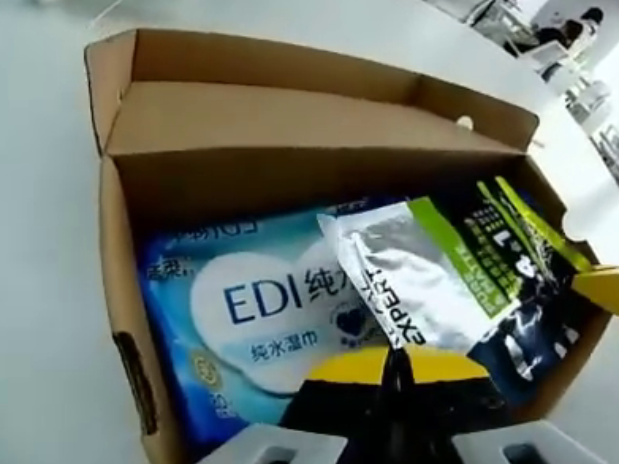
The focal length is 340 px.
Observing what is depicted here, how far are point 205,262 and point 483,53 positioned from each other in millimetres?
904

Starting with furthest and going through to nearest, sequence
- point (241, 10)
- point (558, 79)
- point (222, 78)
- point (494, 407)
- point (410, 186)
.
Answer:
1. point (558, 79)
2. point (241, 10)
3. point (222, 78)
4. point (410, 186)
5. point (494, 407)

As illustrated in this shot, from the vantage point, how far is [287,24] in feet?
1.263

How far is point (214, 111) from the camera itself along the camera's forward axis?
6.66 inches

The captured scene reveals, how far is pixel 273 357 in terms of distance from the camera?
0.148 m

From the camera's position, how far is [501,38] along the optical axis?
2.433 m

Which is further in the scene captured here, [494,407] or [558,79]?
[558,79]

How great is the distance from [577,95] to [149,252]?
5204 millimetres

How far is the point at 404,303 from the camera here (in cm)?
12.8

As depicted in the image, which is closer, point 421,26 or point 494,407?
point 494,407

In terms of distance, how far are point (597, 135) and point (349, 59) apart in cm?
486.5

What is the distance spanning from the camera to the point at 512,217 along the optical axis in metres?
0.173

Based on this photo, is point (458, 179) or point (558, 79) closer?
point (458, 179)

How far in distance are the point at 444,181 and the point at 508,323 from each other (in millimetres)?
114

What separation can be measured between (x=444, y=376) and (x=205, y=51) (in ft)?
0.850

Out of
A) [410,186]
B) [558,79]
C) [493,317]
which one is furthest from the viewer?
[558,79]

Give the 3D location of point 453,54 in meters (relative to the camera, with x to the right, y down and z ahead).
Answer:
(0.287, -0.375, 0.584)

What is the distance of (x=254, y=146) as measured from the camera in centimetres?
13.5

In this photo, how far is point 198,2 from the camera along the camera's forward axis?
346mm

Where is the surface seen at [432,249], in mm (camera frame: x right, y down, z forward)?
(57, 9, 147)

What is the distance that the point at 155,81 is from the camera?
22.2 cm

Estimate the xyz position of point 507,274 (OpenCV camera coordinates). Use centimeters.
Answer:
(9.9, 2.4, 14.9)

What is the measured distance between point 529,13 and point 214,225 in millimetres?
6768
